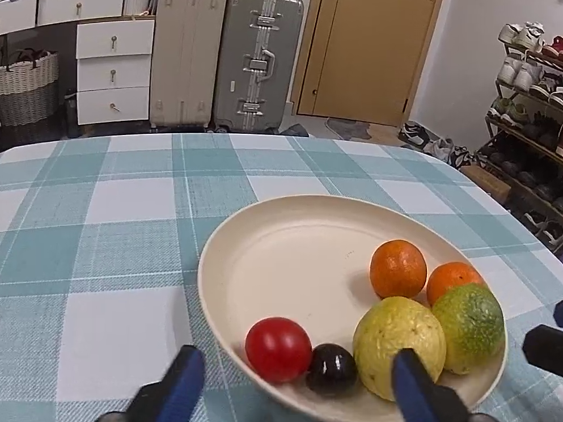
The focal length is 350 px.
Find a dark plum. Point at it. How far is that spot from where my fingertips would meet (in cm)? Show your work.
Where the fingertips would meet: pixel (296, 351), depth ≈ 13.1 cm
Dark plum: pixel (331, 369), depth ≈ 15.6 cm
Ahead = object depth - fingertip depth = 15.6 - 13.1 = 2.5 cm
Right of the fingertips ≈ 1.6 cm
Down from the fingertips ≈ 1.6 cm
Straight-line distance = sqrt(ahead^2 + right^2 + down^2) = sqrt(2.5^2 + 1.6^2 + 1.6^2) = 3.4 cm
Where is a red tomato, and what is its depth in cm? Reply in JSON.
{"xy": [278, 349], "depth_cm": 15.2}
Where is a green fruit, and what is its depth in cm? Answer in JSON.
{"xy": [469, 328], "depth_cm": 16.4}
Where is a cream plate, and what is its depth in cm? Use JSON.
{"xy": [296, 240], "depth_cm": 25.8}
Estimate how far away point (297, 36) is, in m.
1.334
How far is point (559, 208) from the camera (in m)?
1.215
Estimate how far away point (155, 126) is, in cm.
143.5
